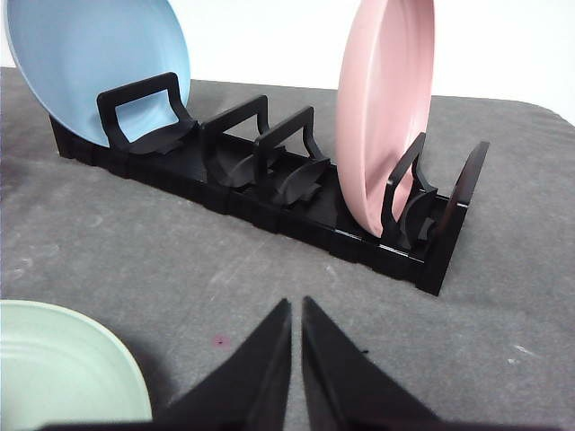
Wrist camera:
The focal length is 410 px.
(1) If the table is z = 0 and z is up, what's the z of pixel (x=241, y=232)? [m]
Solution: 0.000
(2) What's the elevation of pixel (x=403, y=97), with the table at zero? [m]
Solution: 0.096
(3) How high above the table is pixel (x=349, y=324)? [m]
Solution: 0.000
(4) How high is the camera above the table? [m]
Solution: 0.209
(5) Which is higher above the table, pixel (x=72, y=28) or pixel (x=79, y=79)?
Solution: pixel (x=72, y=28)
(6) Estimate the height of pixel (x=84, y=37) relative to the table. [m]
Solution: 0.113
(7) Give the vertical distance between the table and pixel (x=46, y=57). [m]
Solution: 0.104
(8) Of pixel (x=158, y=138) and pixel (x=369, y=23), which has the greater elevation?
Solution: pixel (x=369, y=23)
